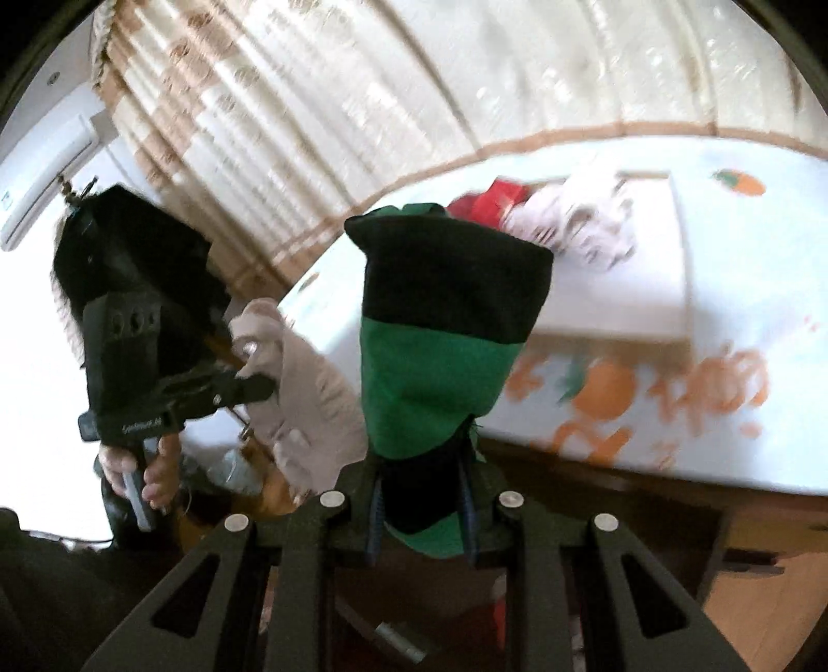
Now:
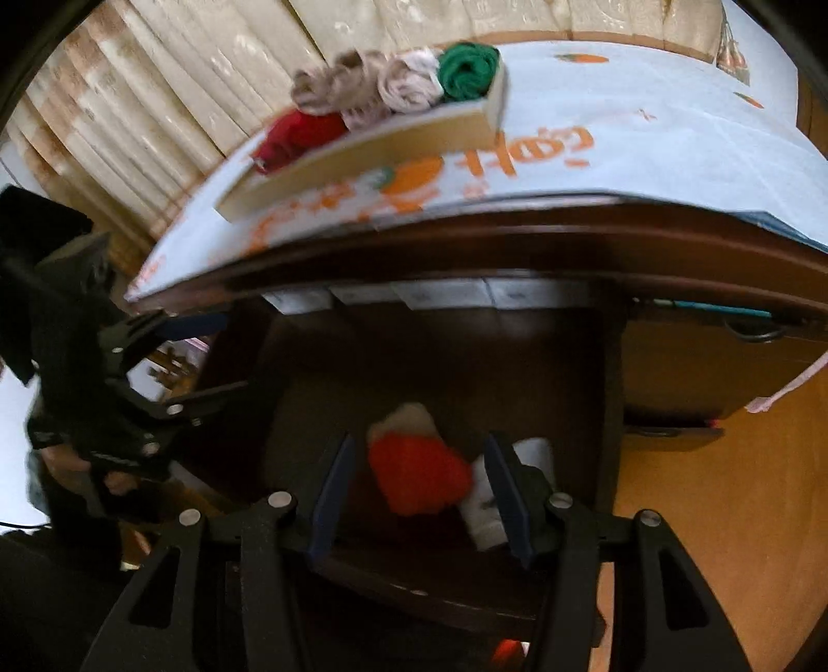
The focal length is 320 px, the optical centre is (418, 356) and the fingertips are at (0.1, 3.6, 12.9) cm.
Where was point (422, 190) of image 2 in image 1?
[614, 424]
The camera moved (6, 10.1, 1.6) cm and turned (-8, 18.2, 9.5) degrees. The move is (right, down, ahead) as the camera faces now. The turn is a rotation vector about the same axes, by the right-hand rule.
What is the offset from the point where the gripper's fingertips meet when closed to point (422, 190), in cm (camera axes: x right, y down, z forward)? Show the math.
Match in image 1: (614, 424)
Lens distortion: too large to triangulate
Depth: about 17.4 cm
Right of the camera: about 0.2 cm
Down from the camera: about -10.0 cm
From the fingertips = (right, down, depth) - fingertips = (0.2, -10.0, 17.4) - (0.1, 3.6, 12.9) = (0.1, -13.6, 4.5) cm
Is that point where the fingertips would close? no
